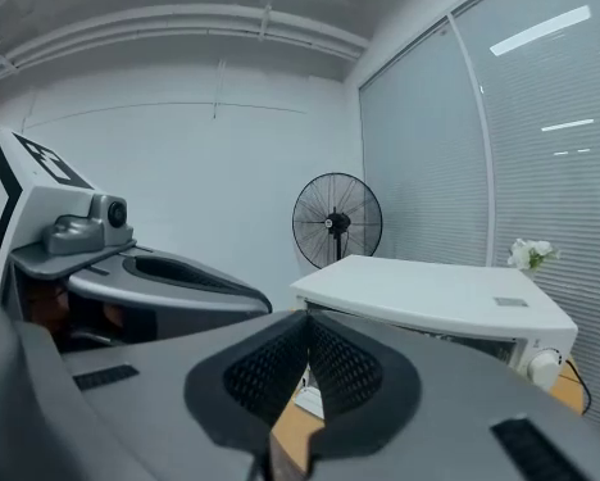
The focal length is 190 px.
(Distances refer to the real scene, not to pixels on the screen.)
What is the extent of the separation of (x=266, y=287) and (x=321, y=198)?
97.0cm

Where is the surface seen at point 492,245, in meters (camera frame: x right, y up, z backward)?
(0.895, -0.050, -0.669)

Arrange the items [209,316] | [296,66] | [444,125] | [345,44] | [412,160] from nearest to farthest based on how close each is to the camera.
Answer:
[209,316], [444,125], [412,160], [345,44], [296,66]

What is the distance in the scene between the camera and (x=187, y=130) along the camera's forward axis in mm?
1423

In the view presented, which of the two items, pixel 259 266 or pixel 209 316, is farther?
pixel 259 266

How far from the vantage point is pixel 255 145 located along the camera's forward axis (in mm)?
1603

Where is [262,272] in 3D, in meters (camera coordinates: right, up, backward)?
(-0.348, -0.297, -1.778)

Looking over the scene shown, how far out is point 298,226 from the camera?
1734mm

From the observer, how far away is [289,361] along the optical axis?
3.42 inches

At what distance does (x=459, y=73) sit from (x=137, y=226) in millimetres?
2533

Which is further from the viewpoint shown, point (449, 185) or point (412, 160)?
point (412, 160)

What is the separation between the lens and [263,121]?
158.4 centimetres

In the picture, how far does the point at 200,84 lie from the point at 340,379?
2198mm

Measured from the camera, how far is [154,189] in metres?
1.423

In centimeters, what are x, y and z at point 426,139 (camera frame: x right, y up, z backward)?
(78.4, 61.7, -96.2)

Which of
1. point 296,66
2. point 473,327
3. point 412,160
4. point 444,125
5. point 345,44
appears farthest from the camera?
point 296,66

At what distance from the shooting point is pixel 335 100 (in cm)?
171.5

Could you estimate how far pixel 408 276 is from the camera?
33.3 cm

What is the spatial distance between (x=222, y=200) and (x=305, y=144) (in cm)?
93.4

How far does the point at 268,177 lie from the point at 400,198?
3.680 feet

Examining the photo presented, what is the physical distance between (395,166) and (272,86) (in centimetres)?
140.6

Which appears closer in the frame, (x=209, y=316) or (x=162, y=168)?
(x=209, y=316)

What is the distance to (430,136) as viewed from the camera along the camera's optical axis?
0.930 metres
